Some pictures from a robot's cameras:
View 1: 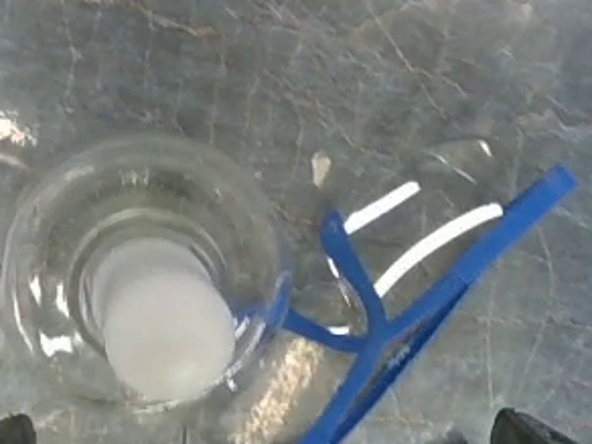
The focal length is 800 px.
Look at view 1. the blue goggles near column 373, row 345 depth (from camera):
24.0 centimetres.
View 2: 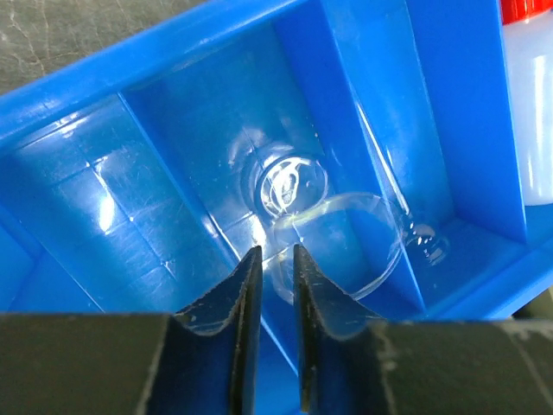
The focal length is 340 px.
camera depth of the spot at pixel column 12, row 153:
15.3 centimetres.
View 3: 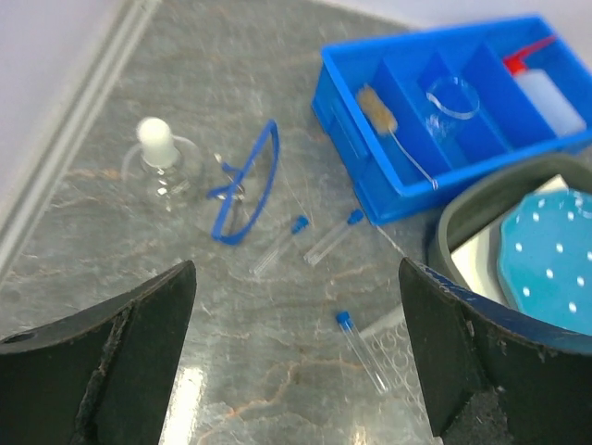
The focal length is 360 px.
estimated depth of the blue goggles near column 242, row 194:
40.5 centimetres.
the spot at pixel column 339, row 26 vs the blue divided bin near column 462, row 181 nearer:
The blue divided bin near column 462, row 181.
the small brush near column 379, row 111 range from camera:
43.6 centimetres.
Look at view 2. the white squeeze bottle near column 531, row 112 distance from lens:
18.8 centimetres.
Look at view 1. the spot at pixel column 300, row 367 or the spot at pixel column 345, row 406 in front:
The spot at pixel column 345, row 406.
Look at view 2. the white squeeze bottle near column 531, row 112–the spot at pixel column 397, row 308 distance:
13.6 centimetres.
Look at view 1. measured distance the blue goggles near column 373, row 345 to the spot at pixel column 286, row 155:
6.8 centimetres.
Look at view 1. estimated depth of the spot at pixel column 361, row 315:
27.6 centimetres.
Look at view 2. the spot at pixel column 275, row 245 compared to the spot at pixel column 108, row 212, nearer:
The spot at pixel column 108, row 212.
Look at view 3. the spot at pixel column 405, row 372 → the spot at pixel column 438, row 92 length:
32.2 centimetres.
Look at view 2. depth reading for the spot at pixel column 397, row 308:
20.9 centimetres.
